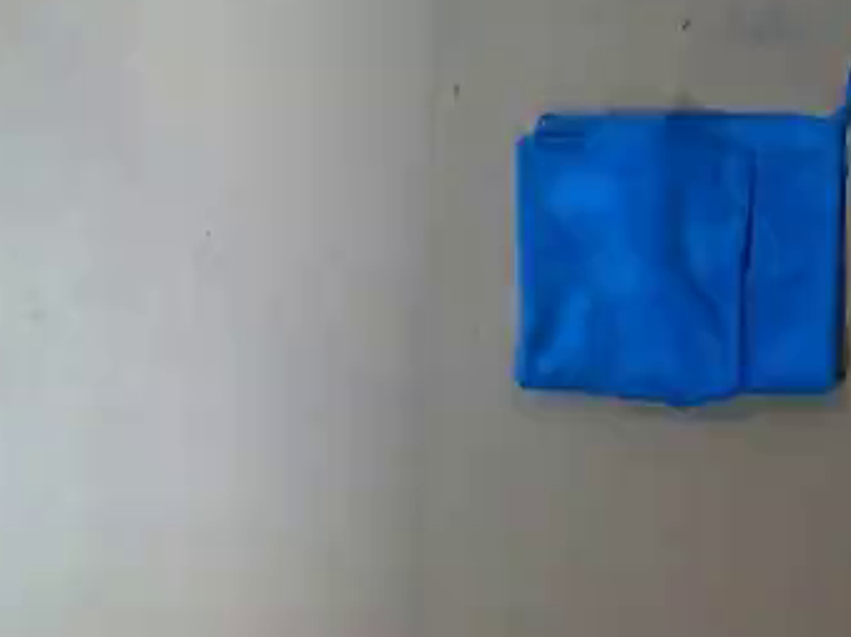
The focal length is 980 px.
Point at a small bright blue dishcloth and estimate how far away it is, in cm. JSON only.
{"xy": [681, 234], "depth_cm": 50.3}
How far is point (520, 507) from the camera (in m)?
0.546
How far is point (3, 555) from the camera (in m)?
0.566
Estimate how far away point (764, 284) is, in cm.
51.1
